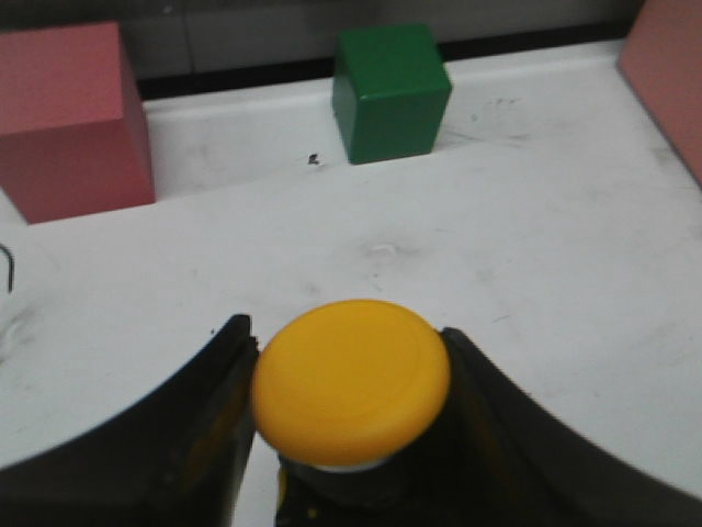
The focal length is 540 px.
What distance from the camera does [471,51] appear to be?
0.352 meters

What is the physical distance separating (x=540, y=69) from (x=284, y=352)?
303 mm

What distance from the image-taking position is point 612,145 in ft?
1.039

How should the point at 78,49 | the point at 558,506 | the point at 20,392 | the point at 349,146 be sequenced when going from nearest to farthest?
the point at 558,506
the point at 20,392
the point at 78,49
the point at 349,146

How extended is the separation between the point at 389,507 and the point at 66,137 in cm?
19.6

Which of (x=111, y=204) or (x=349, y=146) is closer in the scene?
(x=111, y=204)

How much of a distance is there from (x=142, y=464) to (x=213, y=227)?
210 mm

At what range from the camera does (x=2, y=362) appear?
22.6cm

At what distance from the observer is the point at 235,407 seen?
9.8cm

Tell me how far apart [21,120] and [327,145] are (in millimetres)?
146

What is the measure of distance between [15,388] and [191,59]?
0.603 feet

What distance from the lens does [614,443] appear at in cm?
22.8

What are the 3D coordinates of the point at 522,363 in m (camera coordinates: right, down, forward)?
(0.077, 0.056, 0.243)

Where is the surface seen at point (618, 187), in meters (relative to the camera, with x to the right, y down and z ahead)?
(0.148, -0.029, 0.301)

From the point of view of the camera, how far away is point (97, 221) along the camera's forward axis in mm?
266

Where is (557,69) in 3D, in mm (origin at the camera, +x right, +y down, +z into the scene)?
(132, -108, 347)

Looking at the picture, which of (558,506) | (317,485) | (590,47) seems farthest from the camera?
(590,47)

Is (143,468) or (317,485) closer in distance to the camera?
(143,468)

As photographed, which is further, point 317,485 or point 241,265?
point 241,265

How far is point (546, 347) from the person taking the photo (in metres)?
0.248

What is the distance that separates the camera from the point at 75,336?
0.234m

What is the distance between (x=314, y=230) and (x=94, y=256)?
10.4 cm

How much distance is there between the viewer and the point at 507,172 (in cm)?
30.2
